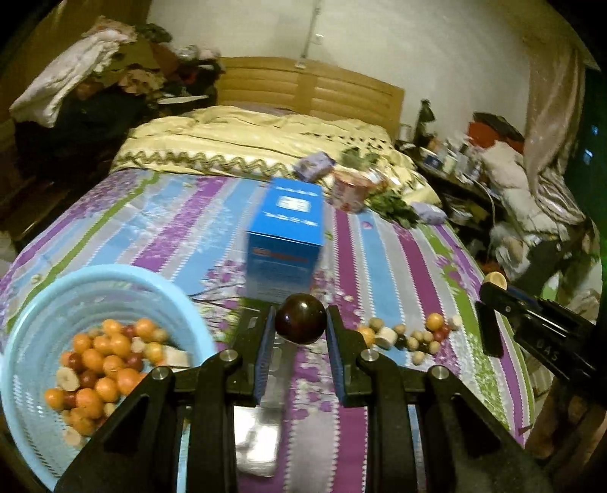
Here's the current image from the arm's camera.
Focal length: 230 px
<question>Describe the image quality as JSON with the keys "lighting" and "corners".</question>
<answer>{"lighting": "dim indoor light", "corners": "darkened"}</answer>
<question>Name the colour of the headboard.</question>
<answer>The headboard is a yellowish wood brown.</answer>
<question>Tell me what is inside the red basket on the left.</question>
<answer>The basket on the left is light blue, not red, and it holds orange, brown and pale round items along with some pale pieces.</answer>
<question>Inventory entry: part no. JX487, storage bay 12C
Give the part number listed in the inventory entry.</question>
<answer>Part no. JX487</answer>
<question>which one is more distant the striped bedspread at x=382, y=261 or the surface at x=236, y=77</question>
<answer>The surface at x=236, y=77 sits farther back.</answer>
